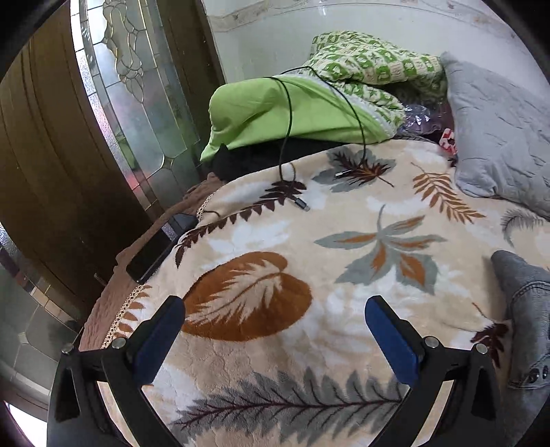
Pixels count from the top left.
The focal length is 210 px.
the depth at pixel x=342, y=273? [millimeters] Reply in plain English.

Measured from the camera, pixel x=342, y=273 is 223 mm away.

the depth at pixel x=220, y=233? [millimeters] Reply in plain English.

Measured from the camera, pixel x=220, y=233 is 291 mm away.

the depth at pixel x=259, y=382? [millimeters] Reply in plain English.

Measured from the camera, pixel x=259, y=382 is 153 mm away.

the depth at pixel x=252, y=158? [millimeters] Reply in plain English.

Measured from the camera, pixel x=252, y=158 is 372 mm away.

the depth at pixel x=408, y=197? [millimeters] Reply in plain English.

Measured from the camera, pixel x=408, y=197 is 291 mm away.

